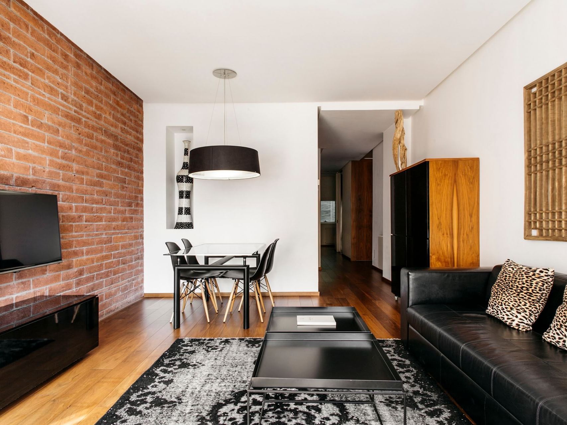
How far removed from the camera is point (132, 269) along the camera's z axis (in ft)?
14.9

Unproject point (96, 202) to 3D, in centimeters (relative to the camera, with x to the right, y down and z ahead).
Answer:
(-202, -11, 370)

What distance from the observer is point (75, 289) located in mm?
3305

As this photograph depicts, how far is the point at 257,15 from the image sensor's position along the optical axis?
2814mm

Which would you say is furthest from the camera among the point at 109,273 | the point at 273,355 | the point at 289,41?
the point at 109,273

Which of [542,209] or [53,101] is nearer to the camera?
[542,209]

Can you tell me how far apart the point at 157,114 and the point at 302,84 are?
86.0 inches

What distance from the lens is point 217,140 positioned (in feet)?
16.2

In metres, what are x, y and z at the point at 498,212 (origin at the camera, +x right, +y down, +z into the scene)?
(1.93, 0.00, 3.06)

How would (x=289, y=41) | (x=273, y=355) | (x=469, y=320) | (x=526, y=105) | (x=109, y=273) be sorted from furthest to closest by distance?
(x=109, y=273), (x=289, y=41), (x=526, y=105), (x=469, y=320), (x=273, y=355)

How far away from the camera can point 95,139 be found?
145 inches

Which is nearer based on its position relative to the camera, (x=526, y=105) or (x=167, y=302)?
(x=526, y=105)

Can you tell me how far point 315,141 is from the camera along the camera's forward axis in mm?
4934

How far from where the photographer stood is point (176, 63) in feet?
12.1

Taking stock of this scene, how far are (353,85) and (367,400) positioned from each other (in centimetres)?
356

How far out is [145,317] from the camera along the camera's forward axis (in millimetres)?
3836

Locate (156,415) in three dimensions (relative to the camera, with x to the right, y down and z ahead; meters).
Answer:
(-0.70, 1.12, 1.89)

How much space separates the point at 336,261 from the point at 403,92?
521cm

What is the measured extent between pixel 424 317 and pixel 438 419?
2.26ft

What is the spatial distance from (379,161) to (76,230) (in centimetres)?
582

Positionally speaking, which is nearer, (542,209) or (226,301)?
(542,209)

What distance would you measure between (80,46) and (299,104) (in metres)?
2.74

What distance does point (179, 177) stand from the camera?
5.06 meters
